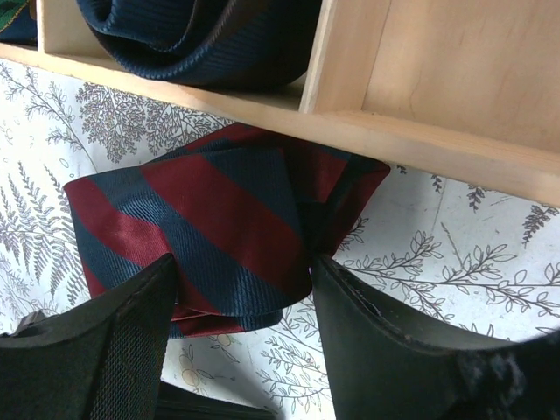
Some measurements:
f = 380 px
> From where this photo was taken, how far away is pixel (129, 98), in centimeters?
It's roughly 18.4 cm from the lens.
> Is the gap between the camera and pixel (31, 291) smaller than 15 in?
yes
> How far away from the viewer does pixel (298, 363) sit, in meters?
I'd estimate 0.177 m.
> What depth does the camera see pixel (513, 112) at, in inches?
The depth is 4.6 in.
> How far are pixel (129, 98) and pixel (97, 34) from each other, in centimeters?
Just about 10.2 cm.
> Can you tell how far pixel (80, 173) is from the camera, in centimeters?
Estimated at 21.5 cm.
